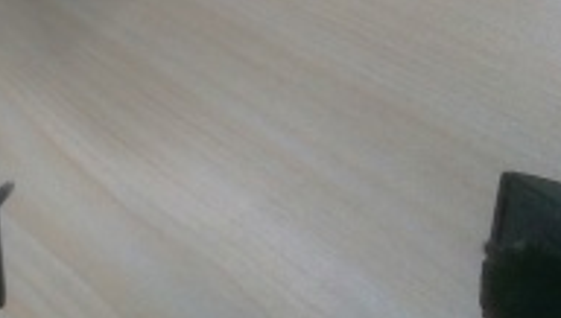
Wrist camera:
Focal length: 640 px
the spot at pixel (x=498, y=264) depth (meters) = 0.100
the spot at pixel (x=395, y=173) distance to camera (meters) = 0.155
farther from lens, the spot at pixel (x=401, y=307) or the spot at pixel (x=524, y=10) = spot at pixel (x=524, y=10)
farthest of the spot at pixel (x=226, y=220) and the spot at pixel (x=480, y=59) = spot at pixel (x=480, y=59)
